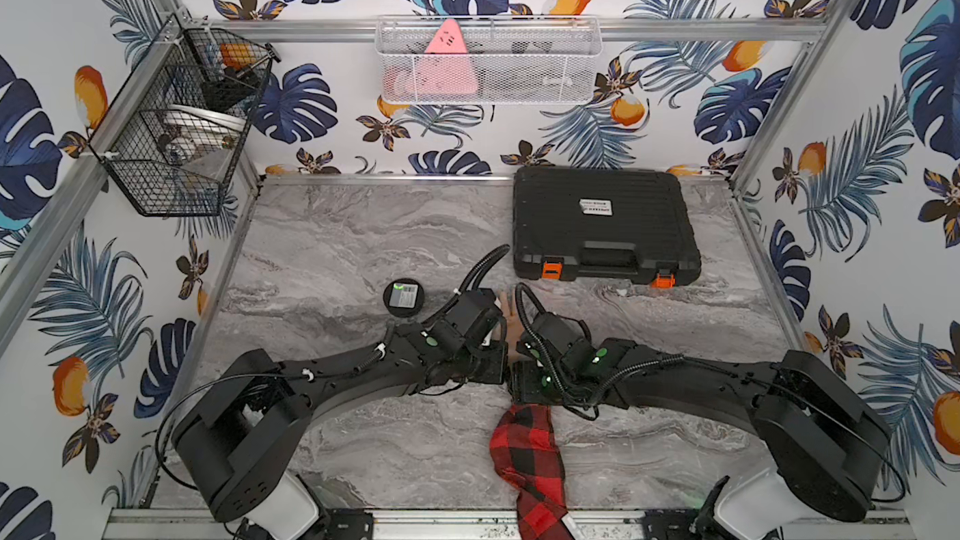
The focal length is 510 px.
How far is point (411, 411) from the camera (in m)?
0.888
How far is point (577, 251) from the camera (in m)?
1.016
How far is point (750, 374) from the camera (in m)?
0.509
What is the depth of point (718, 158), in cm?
125.2
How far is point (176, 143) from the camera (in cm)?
84.2
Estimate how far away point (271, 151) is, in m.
1.226
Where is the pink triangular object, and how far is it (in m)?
(445, 70), 0.889 m
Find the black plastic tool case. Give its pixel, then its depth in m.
(621, 225), 1.065 m
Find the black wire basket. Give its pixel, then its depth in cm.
(169, 143), 85.2 cm
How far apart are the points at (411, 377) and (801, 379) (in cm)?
40.5
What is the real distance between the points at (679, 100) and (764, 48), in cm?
17.7
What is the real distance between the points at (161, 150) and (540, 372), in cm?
71.9
